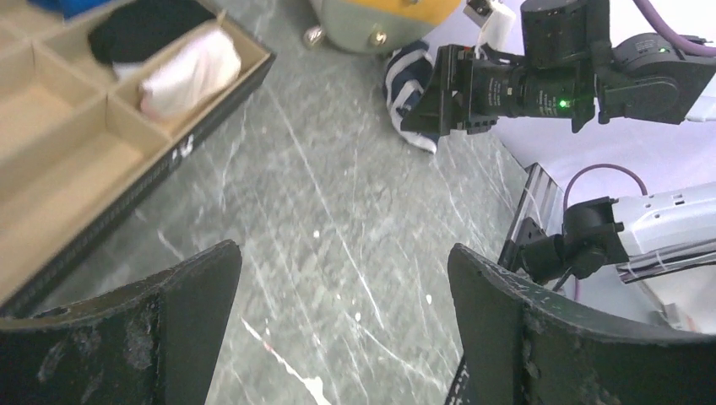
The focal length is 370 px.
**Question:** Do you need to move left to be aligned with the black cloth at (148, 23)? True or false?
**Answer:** true

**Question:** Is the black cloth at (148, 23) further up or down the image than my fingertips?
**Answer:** The black cloth at (148, 23) is further up in the image.

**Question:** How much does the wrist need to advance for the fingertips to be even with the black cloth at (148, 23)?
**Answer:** I'd say 9.6 inches.

